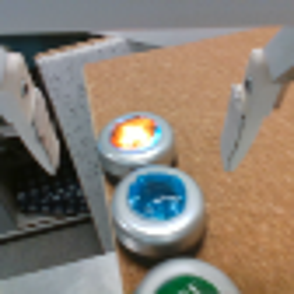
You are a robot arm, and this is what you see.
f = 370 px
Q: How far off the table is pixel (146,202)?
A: Approx. 4.2 cm
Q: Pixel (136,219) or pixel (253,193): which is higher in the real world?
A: Pixel (136,219)
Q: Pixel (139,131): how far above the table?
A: Approx. 4.3 cm
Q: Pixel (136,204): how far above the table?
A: Approx. 4.3 cm
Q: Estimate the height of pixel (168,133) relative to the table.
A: Approx. 3.6 cm
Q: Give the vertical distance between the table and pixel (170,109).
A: Approx. 0.0 cm
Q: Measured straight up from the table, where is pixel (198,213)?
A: Approx. 3.6 cm
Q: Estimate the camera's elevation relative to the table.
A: Approx. 24.3 cm
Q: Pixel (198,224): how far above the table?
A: Approx. 3.2 cm
